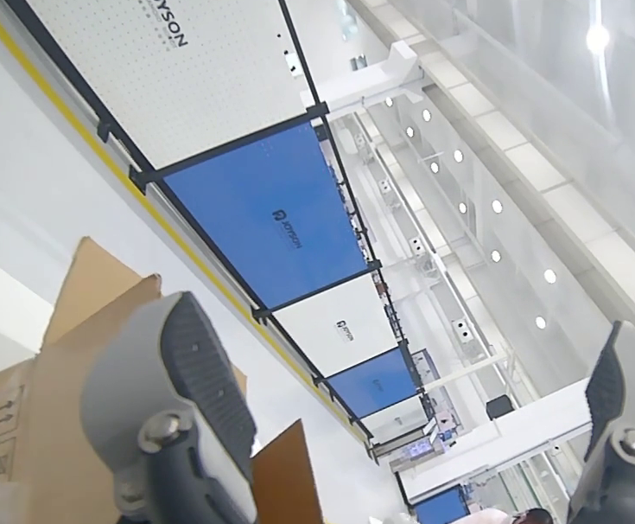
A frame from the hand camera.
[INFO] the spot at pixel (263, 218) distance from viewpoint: 295.5 cm
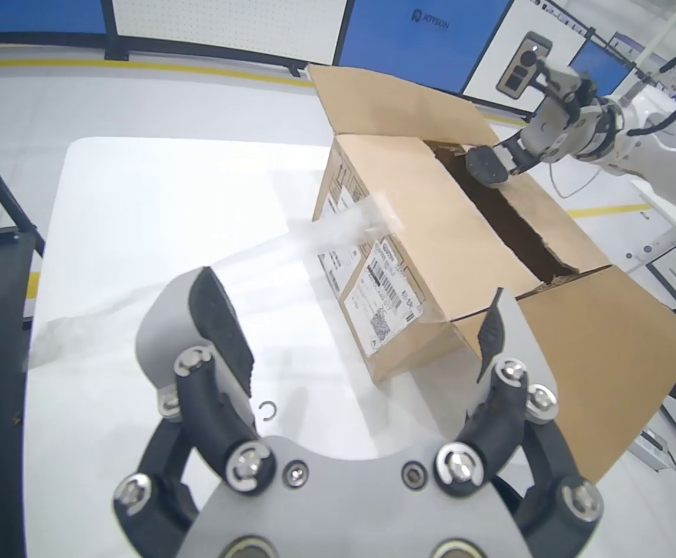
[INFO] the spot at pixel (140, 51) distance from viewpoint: 176.8 cm
